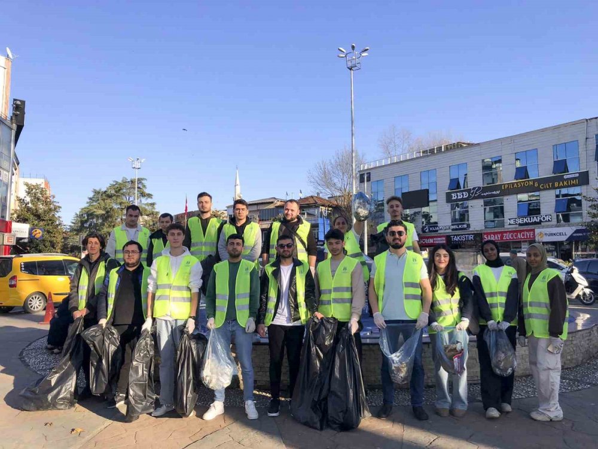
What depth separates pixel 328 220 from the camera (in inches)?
1657

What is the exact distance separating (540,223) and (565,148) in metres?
5.49

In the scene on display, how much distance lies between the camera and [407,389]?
5223 mm

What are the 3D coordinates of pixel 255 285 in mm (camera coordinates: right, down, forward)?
(-457, 639, 4559)

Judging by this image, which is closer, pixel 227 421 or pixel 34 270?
pixel 227 421

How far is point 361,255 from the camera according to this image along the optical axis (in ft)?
20.3

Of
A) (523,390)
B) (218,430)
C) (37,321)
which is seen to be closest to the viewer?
(218,430)

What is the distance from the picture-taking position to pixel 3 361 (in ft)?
21.4

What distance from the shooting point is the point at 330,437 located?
391 centimetres

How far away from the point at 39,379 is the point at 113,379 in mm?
1067

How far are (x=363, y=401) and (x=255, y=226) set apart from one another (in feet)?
8.41

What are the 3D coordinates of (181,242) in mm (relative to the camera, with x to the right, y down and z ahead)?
(-1295, 194, 4770)

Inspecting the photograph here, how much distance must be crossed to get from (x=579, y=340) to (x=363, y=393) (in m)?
3.97

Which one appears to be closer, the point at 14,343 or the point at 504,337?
the point at 504,337

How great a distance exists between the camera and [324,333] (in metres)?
4.18

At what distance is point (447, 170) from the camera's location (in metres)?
37.4

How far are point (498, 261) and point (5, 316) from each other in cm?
1275

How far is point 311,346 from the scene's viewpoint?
165 inches

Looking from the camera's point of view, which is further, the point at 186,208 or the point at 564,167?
the point at 564,167

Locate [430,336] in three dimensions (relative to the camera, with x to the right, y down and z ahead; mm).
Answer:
(1374, 1174, 4531)

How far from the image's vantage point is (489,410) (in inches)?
170

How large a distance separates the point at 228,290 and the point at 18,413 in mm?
2540

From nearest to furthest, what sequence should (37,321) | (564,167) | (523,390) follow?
(523,390), (37,321), (564,167)
